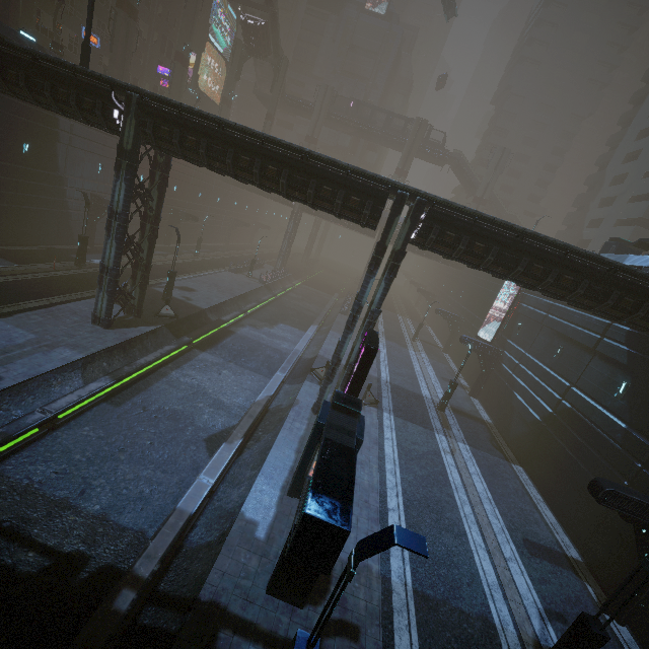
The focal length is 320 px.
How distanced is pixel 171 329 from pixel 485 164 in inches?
2752

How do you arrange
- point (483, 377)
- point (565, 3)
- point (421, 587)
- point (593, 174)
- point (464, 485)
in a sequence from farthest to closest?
point (565, 3) → point (593, 174) → point (483, 377) → point (464, 485) → point (421, 587)

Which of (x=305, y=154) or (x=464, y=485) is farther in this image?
(x=464, y=485)

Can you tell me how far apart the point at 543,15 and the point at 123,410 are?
88750 mm

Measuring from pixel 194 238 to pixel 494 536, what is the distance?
50.0 m

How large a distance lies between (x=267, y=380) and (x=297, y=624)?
14.1 meters

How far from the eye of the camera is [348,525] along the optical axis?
718 cm

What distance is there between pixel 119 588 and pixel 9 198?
1101 inches

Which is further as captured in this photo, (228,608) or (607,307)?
(607,307)

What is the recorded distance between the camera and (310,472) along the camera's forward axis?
39.0ft

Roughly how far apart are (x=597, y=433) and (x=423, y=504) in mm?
9661

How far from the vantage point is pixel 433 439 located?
64.8ft

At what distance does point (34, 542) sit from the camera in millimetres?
9047

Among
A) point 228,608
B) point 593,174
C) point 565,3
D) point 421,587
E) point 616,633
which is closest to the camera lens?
point 228,608

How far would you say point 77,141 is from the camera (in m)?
26.5

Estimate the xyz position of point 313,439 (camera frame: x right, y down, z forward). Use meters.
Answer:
(-0.37, 4.03, 11.37)

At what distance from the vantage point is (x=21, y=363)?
13680 millimetres

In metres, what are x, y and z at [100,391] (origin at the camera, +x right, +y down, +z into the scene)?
(-10.26, 3.09, 14.89)

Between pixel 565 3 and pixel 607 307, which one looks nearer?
pixel 607 307

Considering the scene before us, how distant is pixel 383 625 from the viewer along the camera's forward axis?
9.15 metres

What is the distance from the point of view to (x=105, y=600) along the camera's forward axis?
7.84 m

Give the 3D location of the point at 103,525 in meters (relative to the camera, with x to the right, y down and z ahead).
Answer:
(-6.82, 6.23, 10.04)

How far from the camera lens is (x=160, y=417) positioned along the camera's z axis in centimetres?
1513
